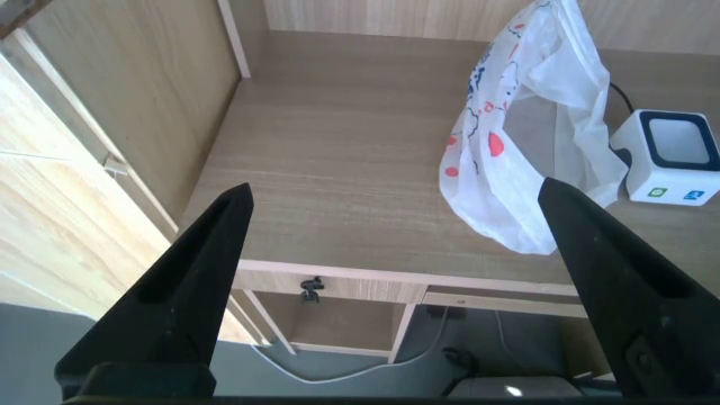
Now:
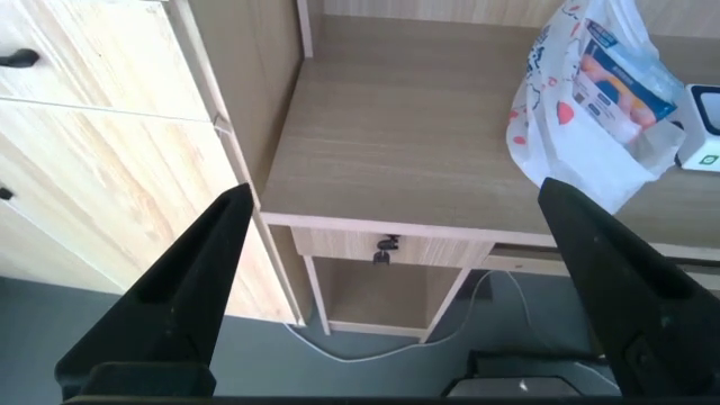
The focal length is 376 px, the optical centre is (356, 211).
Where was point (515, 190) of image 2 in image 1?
[447, 227]
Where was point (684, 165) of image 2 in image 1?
[632, 197]
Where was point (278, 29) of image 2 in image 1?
[199, 53]
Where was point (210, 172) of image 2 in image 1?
[118, 209]
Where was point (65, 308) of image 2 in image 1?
[24, 328]
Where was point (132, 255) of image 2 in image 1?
[72, 282]
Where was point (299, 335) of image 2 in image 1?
[265, 356]
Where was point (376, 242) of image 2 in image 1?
[300, 282]
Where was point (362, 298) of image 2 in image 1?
[327, 318]
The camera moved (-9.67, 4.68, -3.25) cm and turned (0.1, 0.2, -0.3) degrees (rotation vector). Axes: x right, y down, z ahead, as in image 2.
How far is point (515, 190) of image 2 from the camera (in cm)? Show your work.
Match in image 1: (447, 227)
Lens distortion: small
Without the rotation = (447, 227) rotated by (-0.1, -0.2, 0.3) degrees = (446, 228)
Parallax in x = 446 − 515 = -69 px
Pixels from centre = 446 − 356 = 90 px
Depth = (focal length × move right − pixels from centre × move ahead) / parallax = (376 × (-9.67) − 90 × (-3.25)) / (-69) = (-3635.92 − (-292.5)) / (-69) = -3343.42 / (-69) = 48.5 cm
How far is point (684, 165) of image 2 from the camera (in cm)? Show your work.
Match in image 1: (632, 197)
Lens distortion: small
Without the rotation = (632, 197) rotated by (-0.1, -0.2, 0.3) degrees = (630, 199)
Parallax in x = 630 − 684 = -54 px
Pixels from centre = 630 − 356 = 274 px
Depth = (focal length × move right − pixels from centre × move ahead) / parallax = (376 × (-9.67) − 274 × (-3.25)) / (-54) = (-3635.92 − (-890.5)) / (-54) = -2745.42 / (-54) = 50.8 cm
